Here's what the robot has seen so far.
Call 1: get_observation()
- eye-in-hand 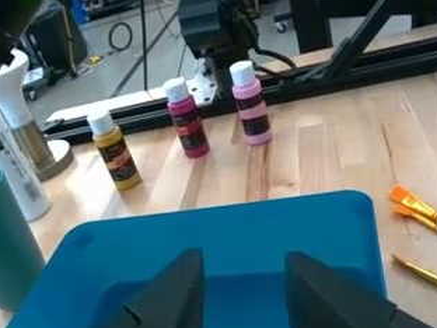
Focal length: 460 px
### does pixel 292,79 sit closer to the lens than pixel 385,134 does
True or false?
false

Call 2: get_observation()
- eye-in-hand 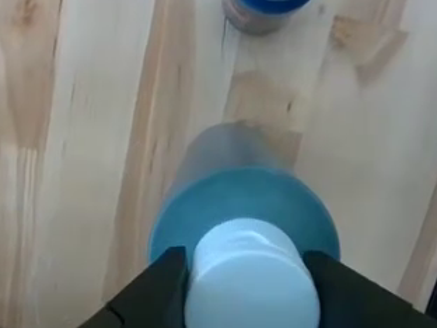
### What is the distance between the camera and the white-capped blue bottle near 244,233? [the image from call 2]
97 millimetres

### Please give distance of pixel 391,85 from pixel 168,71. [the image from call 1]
3089 millimetres

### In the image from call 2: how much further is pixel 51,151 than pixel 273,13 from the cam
87 millimetres

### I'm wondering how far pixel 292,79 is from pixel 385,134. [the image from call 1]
198 millimetres

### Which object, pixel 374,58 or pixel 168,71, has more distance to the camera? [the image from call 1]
pixel 168,71

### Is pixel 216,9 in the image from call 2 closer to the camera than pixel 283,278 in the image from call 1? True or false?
true

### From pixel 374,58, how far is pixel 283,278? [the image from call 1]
403 millimetres

